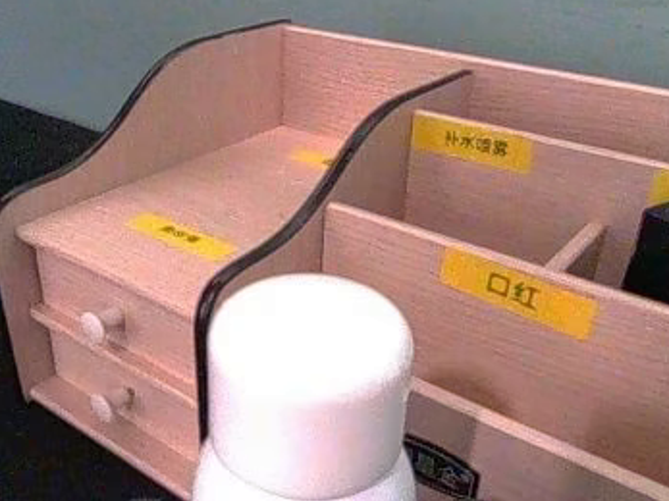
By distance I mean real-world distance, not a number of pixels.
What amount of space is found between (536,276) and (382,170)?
88 millimetres

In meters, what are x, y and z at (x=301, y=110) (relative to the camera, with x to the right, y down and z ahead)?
(-0.018, -0.074, 0.409)

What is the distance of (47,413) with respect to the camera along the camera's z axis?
320 millimetres

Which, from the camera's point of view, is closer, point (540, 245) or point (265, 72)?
point (540, 245)

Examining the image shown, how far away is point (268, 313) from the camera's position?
131 millimetres

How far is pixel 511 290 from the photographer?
24.3 cm

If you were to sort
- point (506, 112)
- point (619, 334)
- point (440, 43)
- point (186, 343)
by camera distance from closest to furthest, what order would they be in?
point (619, 334) < point (186, 343) < point (506, 112) < point (440, 43)

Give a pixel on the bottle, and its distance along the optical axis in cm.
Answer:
[305,498], 12.6 cm

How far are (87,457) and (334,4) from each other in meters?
0.31

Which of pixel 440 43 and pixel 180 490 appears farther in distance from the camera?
pixel 440 43

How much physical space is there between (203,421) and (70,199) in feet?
0.39

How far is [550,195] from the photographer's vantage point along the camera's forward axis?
289 millimetres

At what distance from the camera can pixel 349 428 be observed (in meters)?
0.12

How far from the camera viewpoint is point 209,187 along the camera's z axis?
33.9cm

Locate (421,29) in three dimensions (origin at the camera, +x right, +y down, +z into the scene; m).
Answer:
(0.049, -0.128, 0.451)

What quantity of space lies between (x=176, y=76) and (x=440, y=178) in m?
0.13

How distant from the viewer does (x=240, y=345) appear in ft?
0.40

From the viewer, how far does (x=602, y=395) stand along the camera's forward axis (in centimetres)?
23.8
